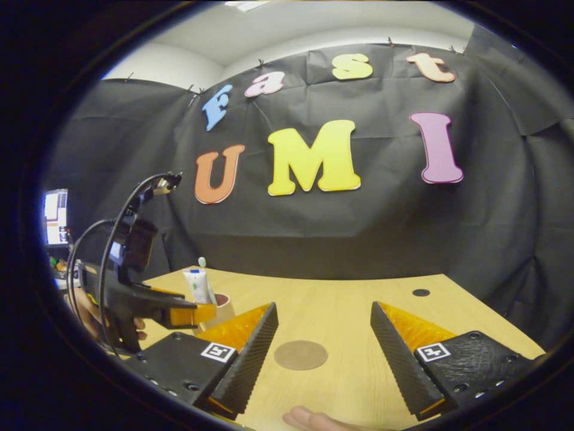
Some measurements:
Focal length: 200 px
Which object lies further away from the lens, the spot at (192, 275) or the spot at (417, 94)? The spot at (417, 94).
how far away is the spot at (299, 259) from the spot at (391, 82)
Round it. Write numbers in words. Thirty-seven inches.
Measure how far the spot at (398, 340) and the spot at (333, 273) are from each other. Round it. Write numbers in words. Twenty-four inches.
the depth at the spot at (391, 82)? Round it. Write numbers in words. Twenty-one inches.
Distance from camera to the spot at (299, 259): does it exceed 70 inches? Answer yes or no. No.
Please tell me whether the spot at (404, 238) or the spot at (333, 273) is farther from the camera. The spot at (333, 273).
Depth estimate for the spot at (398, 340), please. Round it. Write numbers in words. Three inches.
